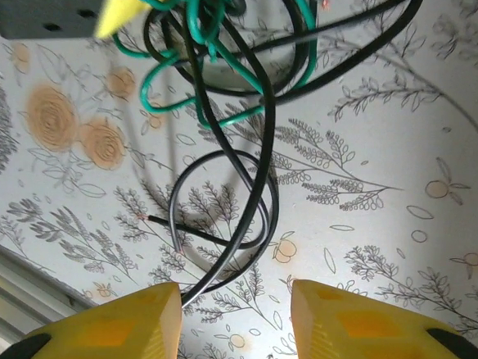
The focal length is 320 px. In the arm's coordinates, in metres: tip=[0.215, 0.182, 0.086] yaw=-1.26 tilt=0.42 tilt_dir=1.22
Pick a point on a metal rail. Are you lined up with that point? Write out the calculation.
Metal rail: pixel (1, 281)
Spot straight below the gripper: (282, 218)
Gap right in the image ~ -0.225 m
Gap up in the image ~ -0.075 m
Image right, in the arm's axes = (cos(yaw), sin(yaw)) = (cos(-1.26), sin(-1.26)) = (0.306, -0.952)
Image up, in the arm's axes = (-sin(yaw), cos(yaw)) = (0.952, 0.306)
Move = gap right * image right + gap up * image up = -0.225 * (0.306, -0.952) + (-0.075) * (0.952, 0.306) = (-0.140, 0.191) m
New position = tip + move = (0.215, 0.182) + (-0.140, 0.191) = (0.075, 0.373) m
Length of the move = sqrt((-0.140)**2 + 0.191**2) = 0.237 m
Lined up (within 0.02 m)? 0.237 >= 0.02, so no
